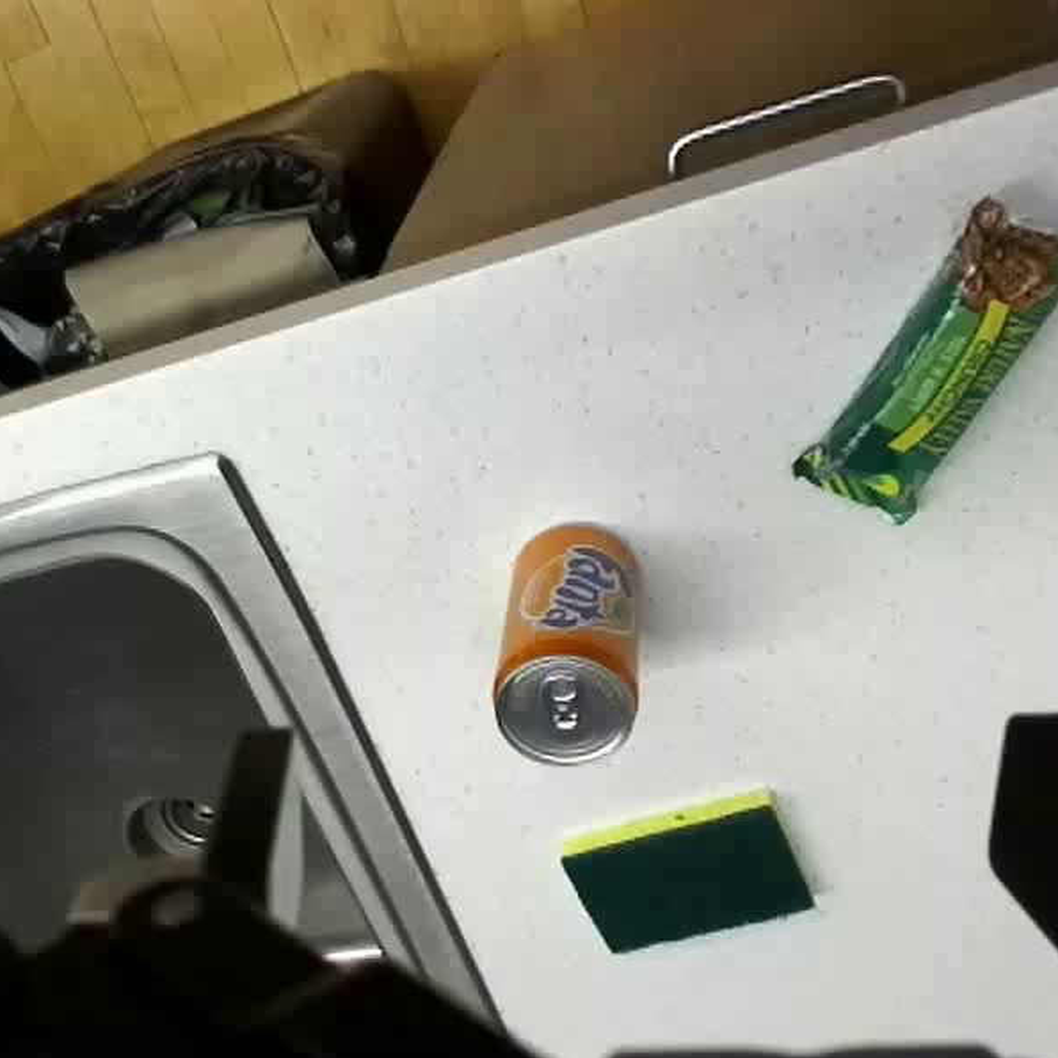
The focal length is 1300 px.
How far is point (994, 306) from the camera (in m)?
0.47
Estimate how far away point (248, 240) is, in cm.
93.6
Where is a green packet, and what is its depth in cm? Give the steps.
Position in the image: (1012, 264)
Edges: (846, 499), (1032, 230)
Span in pixels = √((1032 - 846)² + (499 - 230)²) = 327 px
True span ≈ 12.0 cm
Distance = focal length × true span / span in pixels = 1300 × 12.0 / 327 = 47.7 cm
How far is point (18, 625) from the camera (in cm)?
78.7
